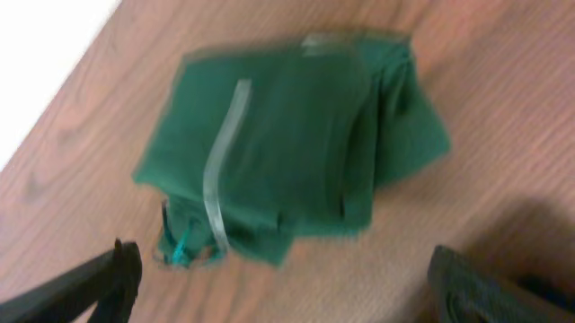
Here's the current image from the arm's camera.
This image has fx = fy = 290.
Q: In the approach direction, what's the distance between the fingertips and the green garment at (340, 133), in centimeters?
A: 6.8 cm
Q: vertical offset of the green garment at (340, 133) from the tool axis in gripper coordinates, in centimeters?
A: 2.2 cm up
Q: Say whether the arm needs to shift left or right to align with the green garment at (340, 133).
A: right
